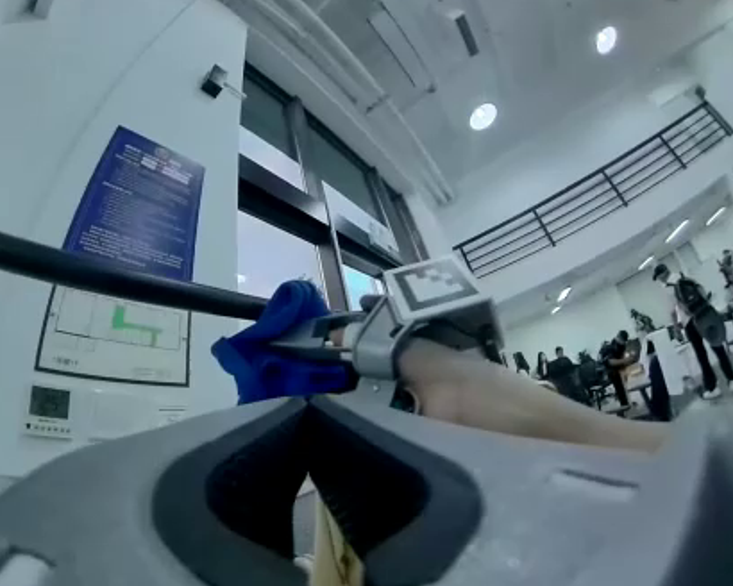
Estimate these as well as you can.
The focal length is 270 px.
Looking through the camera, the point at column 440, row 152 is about 4.753m away.
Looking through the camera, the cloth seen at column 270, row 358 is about 0.227m away.
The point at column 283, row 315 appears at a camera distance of 0.231m.
